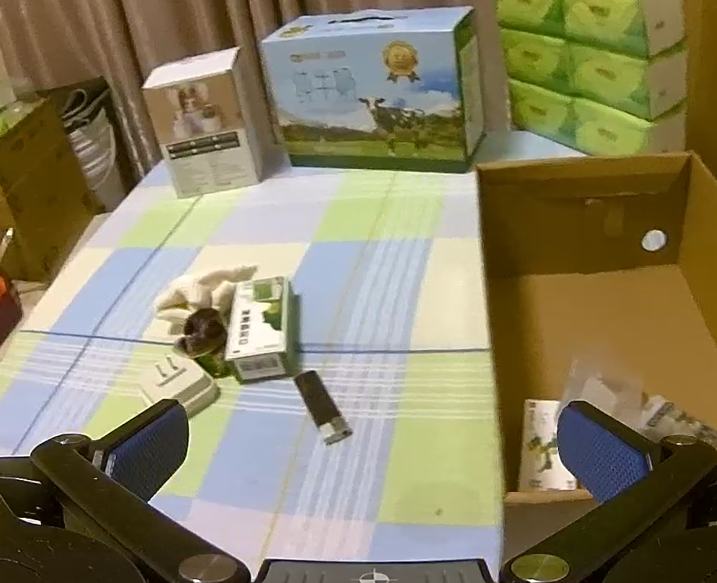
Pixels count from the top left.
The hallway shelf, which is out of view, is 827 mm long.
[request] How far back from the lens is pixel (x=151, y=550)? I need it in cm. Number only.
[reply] 6.2
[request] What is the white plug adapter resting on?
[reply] The checked tablecloth
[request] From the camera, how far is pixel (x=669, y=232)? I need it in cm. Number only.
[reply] 50.0
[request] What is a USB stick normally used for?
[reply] Storing and transferring data
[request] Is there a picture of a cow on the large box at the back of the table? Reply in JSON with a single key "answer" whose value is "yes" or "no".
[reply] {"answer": "yes"}
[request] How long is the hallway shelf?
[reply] The hallway shelf is 827 mm long.
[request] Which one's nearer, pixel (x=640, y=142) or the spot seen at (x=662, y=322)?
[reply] spot seen at (x=662, y=322)
